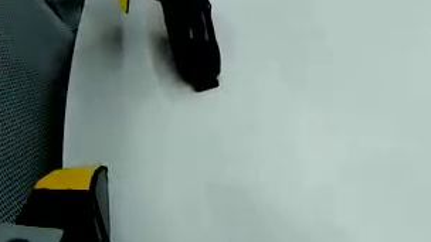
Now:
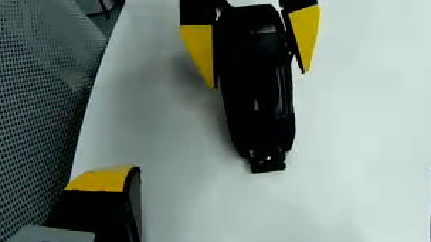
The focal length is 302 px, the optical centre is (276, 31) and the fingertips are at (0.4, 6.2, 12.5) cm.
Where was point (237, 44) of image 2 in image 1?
out of view
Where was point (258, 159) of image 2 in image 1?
[199, 88]
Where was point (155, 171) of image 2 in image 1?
[125, 123]
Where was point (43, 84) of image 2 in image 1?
[24, 80]
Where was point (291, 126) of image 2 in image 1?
[217, 53]
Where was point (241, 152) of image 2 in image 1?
[185, 77]
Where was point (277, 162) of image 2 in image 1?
[212, 80]
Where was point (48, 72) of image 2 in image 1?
[28, 70]
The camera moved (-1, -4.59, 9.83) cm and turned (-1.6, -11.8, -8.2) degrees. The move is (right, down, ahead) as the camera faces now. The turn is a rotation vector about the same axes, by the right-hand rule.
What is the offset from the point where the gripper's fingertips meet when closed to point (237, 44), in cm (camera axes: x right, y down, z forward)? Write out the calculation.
In image 1: out of view, so can't triangulate
Estimated depth ≈ 17.1 cm
Right of the camera = (x - centre x) × depth / focal length = (237 - 276) × 17.1 / 302 = -2.2 cm
Down from the camera = (y - centre y) × depth / focal length = (44 - 31) × 17.1 / 302 = 0.7 cm
From the fingertips = (right, down, depth) - fingertips = (-2.2, 0.7, 17.1) - (0.4, 6.2, 12.5) = (-2.6, -5.5, 4.6) cm
If I closed now, would that point be between the fingertips? no
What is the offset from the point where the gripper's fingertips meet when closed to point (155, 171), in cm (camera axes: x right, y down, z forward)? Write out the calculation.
In image 1: (125, 123)
Lens distortion: too large to triangulate
Estimated depth ≈ 18.5 cm
Right of the camera ≈ -8.6 cm
Down from the camera ≈ 10.0 cm
From the fingertips = (right, down, depth) - fingertips = (-8.6, 10.0, 18.5) - (0.4, 6.2, 12.5) = (-9.0, 3.8, 6.0) cm
If I closed now, would that point be between the fingertips? no
